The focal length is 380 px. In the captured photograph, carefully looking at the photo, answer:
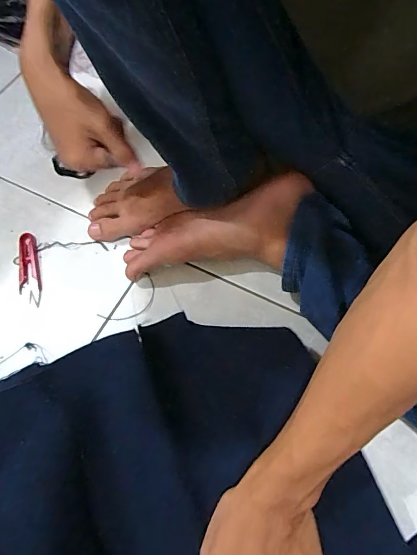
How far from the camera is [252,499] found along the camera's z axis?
327 mm

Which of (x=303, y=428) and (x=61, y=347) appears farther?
(x=61, y=347)

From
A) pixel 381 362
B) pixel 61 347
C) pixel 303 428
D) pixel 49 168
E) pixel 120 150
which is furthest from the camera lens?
pixel 49 168

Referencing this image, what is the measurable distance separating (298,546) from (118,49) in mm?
406

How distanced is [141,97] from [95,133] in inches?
3.26

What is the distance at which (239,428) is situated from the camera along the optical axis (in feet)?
1.180

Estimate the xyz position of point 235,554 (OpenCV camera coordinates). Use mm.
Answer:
(23, 220, 324)

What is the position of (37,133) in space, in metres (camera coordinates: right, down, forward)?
(-0.258, -0.221, 0.578)

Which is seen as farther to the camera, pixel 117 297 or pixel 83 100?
pixel 117 297

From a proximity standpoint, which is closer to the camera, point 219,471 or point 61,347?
point 219,471

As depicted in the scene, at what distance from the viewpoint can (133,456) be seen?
36.1 centimetres

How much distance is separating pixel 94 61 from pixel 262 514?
1.253ft

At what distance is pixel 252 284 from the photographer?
0.451m

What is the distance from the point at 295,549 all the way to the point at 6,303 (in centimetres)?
38.8

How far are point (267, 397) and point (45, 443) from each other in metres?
0.206

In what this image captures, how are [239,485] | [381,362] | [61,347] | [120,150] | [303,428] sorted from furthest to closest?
[61,347], [120,150], [239,485], [303,428], [381,362]

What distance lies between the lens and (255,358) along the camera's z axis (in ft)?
1.248

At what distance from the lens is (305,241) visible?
0.390 metres

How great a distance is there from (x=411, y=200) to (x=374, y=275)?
0.112m

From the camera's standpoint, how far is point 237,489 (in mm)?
342

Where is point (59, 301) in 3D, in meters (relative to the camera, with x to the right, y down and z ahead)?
(-0.176, 0.026, 0.469)

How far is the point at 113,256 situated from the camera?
48.7cm

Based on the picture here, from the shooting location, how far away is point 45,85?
1.157 ft
